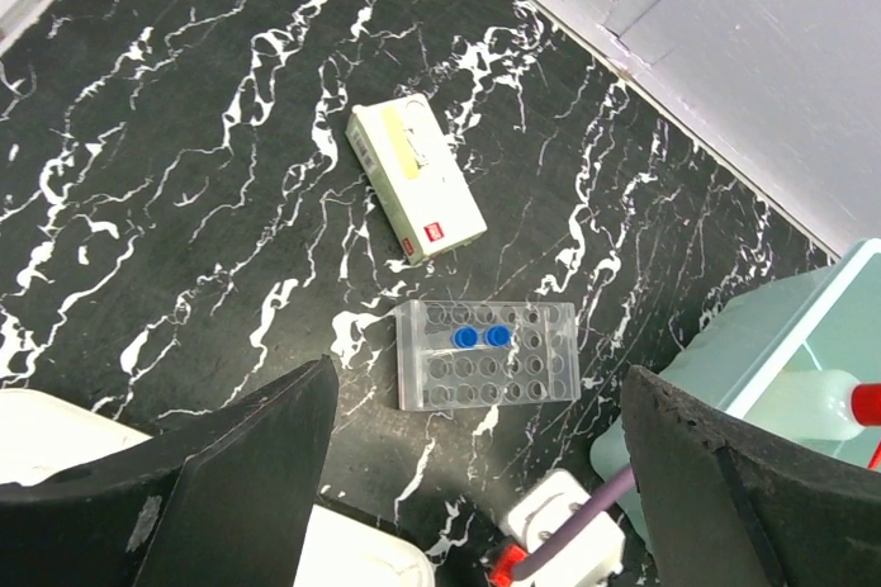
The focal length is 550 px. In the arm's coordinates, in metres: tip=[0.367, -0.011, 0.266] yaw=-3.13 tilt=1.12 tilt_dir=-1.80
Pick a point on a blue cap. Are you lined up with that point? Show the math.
Blue cap: pixel (498, 335)
Where the gripper would land if lowered vertically: (315, 398)
Error right in the image ≈ 0.093 m
Error up in the image ≈ 0.039 m
Image right, in the arm's axes = (cos(yaw), sin(yaw)) = (cos(-3.13), sin(-3.13)) = (-1.000, -0.012)
Image up, in the arm's axes = (-sin(yaw), cos(yaw)) = (0.012, -1.000)
Move = error right × image right + error up × image up = 0.093 × (-1.000, -0.012) + 0.039 × (0.012, -1.000) = (-0.093, -0.040) m
New position = tip + move = (0.367, -0.011) + (-0.093, -0.040) = (0.274, -0.051) m
Length of the move = √((-0.093)² + (-0.040)²) = 0.101 m
Lined up (within 0.02 m)? 0.101 ≥ 0.02, so no
